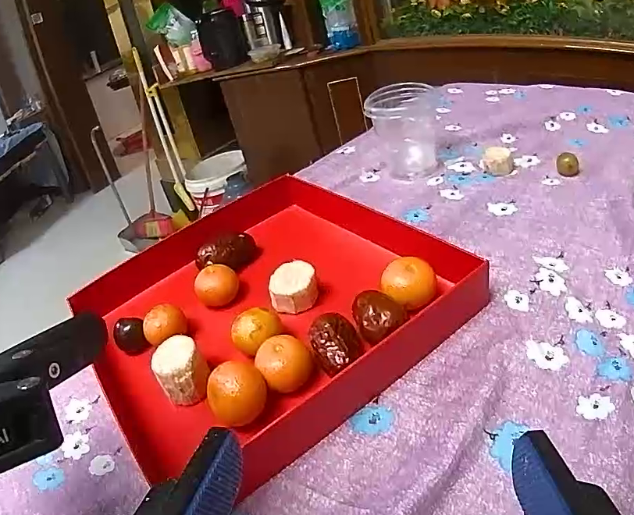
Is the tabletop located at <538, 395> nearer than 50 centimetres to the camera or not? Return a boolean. True
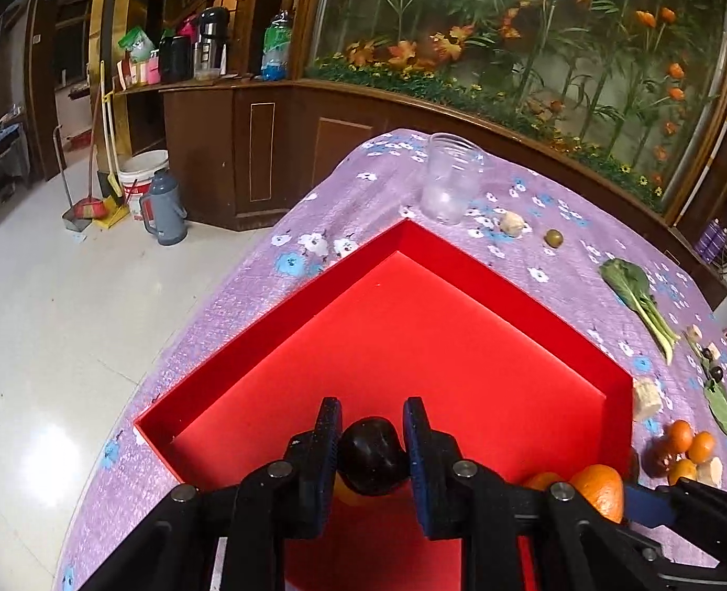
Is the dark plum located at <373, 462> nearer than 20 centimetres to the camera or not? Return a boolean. True
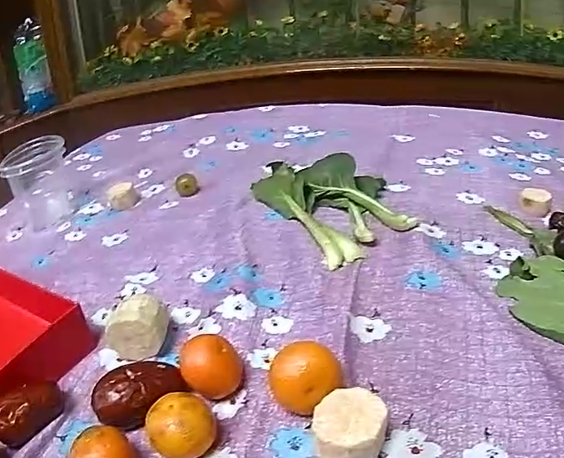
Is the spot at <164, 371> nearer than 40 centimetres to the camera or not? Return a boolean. True
